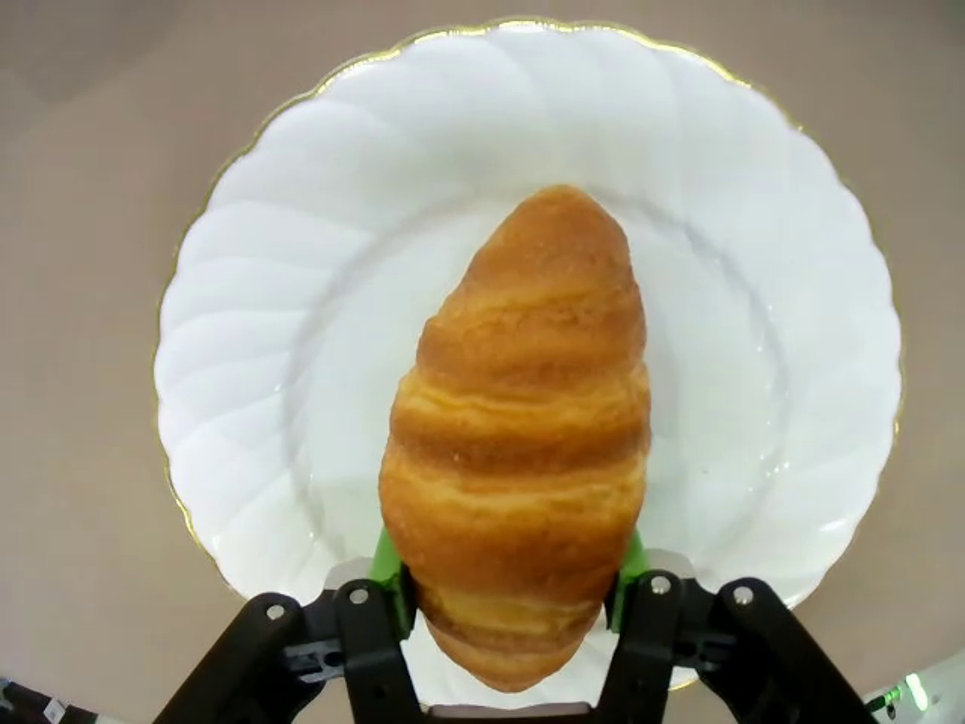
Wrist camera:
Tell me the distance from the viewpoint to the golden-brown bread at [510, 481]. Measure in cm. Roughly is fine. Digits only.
10

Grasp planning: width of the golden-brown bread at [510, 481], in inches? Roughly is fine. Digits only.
2

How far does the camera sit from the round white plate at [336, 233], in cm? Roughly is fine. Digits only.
12

